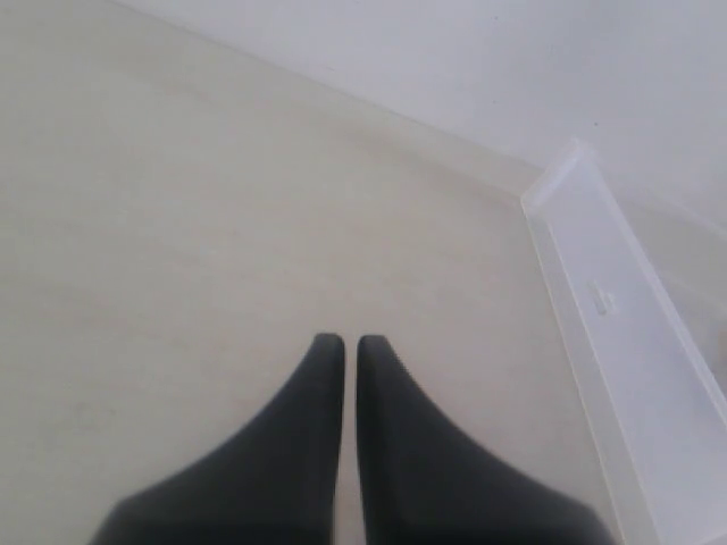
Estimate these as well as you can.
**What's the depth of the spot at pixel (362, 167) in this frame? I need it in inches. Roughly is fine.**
Depth: 18 in.

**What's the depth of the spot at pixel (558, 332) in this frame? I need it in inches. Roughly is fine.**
Depth: 16 in.

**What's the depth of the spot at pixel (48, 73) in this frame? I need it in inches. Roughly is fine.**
Depth: 14 in.

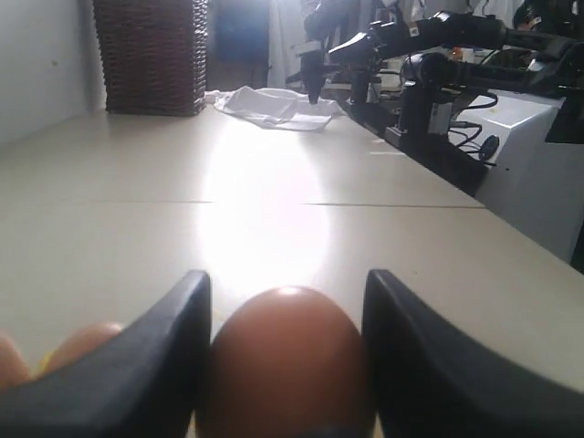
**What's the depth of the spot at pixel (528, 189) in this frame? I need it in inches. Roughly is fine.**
Depth: 43 in.

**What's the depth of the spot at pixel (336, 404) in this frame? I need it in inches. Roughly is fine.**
Depth: 4 in.

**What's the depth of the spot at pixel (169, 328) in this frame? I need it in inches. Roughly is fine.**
Depth: 3 in.

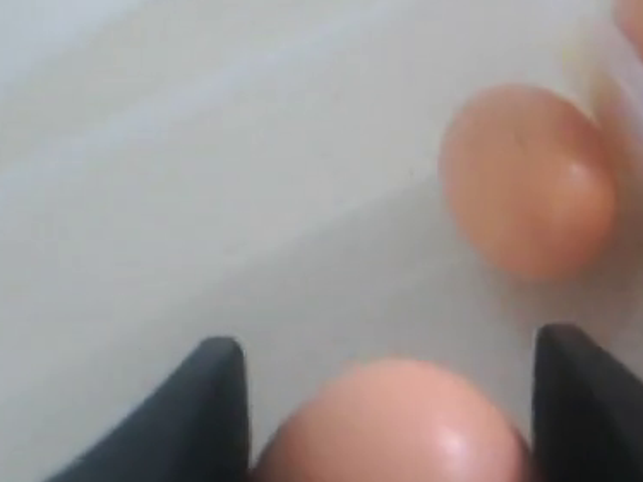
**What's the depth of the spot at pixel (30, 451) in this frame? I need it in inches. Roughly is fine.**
Depth: 11 in.

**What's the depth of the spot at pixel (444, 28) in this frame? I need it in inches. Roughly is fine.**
Depth: 13 in.

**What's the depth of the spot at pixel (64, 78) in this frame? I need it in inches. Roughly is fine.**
Depth: 15 in.

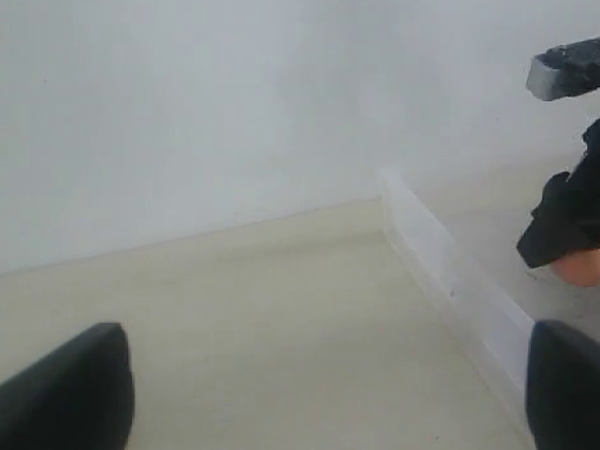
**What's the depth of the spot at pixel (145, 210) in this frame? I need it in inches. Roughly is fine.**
Depth: 24 in.

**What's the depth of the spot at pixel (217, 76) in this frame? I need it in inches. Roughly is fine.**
Depth: 22 in.

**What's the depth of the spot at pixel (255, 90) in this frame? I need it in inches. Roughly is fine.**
Depth: 23 in.

